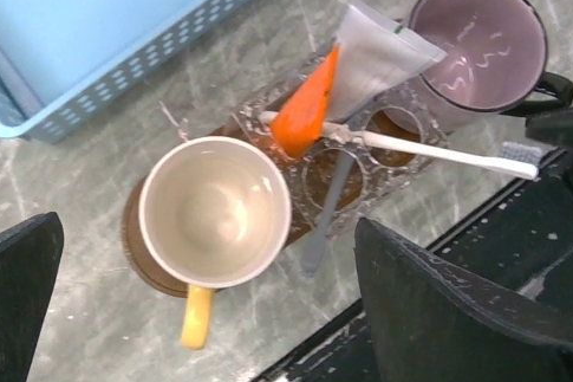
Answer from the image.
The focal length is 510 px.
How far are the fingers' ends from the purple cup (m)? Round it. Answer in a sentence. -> The gap is 0.29 m.
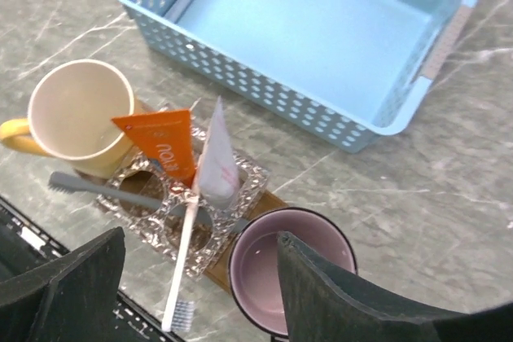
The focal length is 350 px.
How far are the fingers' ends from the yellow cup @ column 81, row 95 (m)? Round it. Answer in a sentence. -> The gap is 0.21 m.
